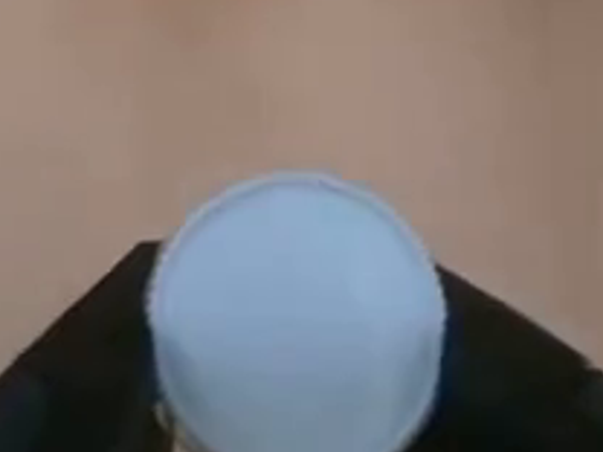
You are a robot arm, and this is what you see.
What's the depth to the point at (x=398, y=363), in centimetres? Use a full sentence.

Relative to the camera, the point at (x=398, y=363) sits at a depth of 9 cm.

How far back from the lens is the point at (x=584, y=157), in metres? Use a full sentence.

The point at (x=584, y=157) has a depth from the camera of 0.20 m.

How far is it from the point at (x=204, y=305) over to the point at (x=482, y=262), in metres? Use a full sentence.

From the point at (x=204, y=305) to the point at (x=482, y=262) it is 0.11 m.

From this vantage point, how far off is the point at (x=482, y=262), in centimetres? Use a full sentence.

Measured from the camera, the point at (x=482, y=262) is 19 cm away.

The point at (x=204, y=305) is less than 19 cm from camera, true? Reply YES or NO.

YES

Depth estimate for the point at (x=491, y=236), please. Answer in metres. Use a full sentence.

The camera is separated from the point at (x=491, y=236) by 0.19 m.

